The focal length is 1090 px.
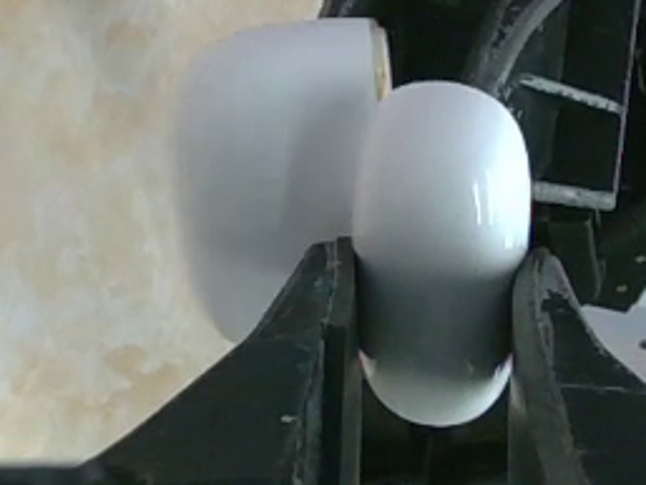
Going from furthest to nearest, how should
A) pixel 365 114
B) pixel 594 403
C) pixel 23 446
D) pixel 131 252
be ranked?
pixel 131 252 → pixel 23 446 → pixel 365 114 → pixel 594 403

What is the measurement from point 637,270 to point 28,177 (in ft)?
0.79

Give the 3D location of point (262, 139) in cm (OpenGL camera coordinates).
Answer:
(-0.8, 1.5, -15.3)

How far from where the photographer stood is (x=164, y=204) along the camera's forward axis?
1.730ft

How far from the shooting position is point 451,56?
0.27 meters

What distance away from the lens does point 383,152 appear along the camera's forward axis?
0.434 ft

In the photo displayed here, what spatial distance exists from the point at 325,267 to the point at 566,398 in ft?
0.16

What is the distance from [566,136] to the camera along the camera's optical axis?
0.808ft

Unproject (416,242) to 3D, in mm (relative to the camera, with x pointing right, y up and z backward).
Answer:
(11, 0, -131)

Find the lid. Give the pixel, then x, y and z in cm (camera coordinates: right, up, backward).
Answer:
(262, 167), at (-0.8, 1.1, -15.3)

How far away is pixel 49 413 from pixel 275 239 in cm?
31.9

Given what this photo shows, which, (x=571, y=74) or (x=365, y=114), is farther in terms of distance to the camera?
(x=571, y=74)

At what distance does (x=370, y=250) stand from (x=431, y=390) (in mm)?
20

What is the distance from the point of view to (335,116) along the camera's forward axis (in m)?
0.15

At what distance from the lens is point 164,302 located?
0.52 metres

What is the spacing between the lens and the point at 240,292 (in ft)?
0.53

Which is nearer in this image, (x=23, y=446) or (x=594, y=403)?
(x=594, y=403)

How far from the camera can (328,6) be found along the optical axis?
230 millimetres
